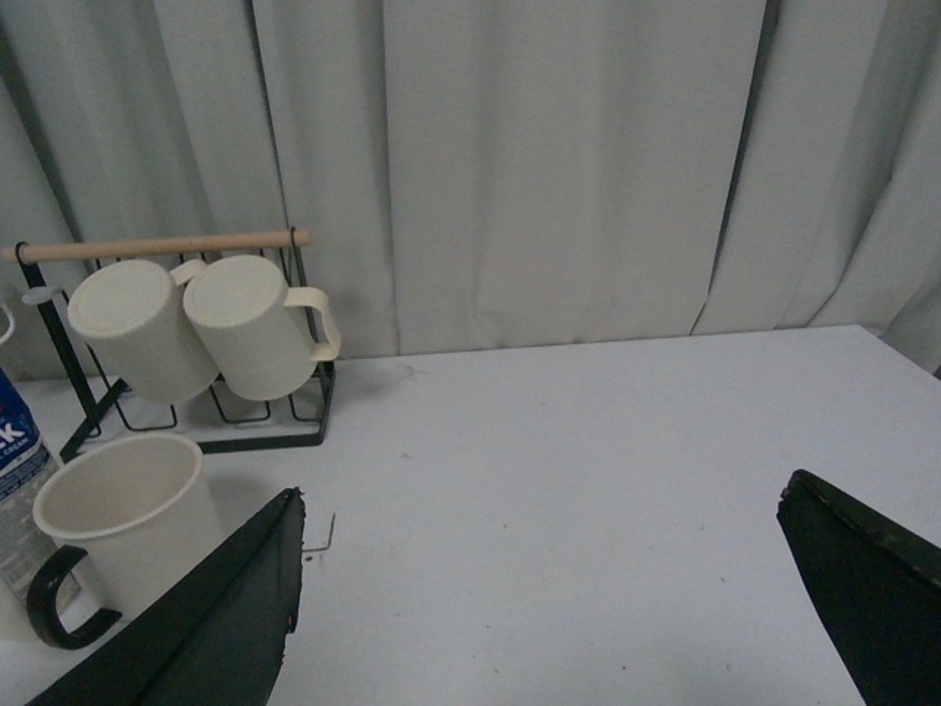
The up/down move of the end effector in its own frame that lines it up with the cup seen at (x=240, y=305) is 11.0 cm down.
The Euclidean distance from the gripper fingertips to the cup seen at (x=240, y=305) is 37.8 cm.
